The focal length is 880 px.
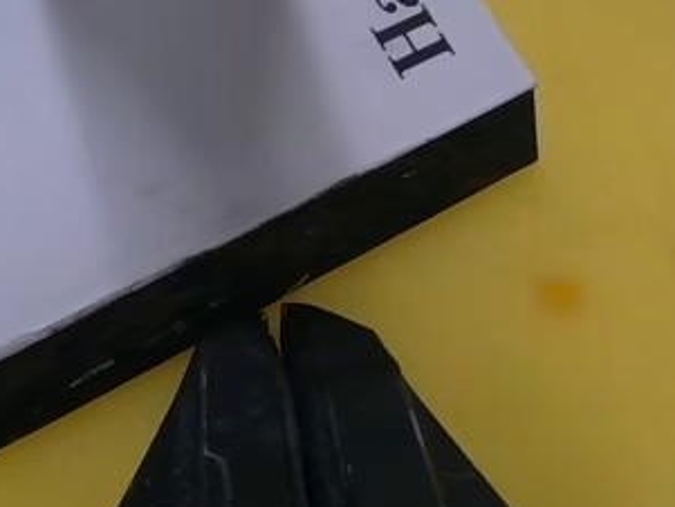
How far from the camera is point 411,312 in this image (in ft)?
0.352

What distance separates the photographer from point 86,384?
0.098 m

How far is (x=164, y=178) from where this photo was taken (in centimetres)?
9.7

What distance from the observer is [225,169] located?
9.9cm

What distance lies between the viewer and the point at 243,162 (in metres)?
0.099

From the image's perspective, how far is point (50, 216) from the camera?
0.307ft

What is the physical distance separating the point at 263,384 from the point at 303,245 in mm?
26

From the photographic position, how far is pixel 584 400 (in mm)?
106

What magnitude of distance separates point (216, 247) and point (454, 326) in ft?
0.101

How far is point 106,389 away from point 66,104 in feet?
0.110

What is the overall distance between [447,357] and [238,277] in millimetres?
26

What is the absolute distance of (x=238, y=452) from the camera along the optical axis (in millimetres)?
71

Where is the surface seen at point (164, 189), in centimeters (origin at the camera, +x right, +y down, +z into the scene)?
(-1.9, -0.7, 9.7)

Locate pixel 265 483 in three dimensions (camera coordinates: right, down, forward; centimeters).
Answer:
(-0.6, 1.8, 6.8)

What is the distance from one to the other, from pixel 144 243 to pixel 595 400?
0.055 m

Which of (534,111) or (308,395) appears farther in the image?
(534,111)

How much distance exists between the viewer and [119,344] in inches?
3.80

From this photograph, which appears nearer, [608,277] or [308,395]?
[308,395]

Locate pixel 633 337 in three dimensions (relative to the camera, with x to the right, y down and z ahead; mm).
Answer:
(35, 10, 111)

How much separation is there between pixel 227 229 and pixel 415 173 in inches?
0.99
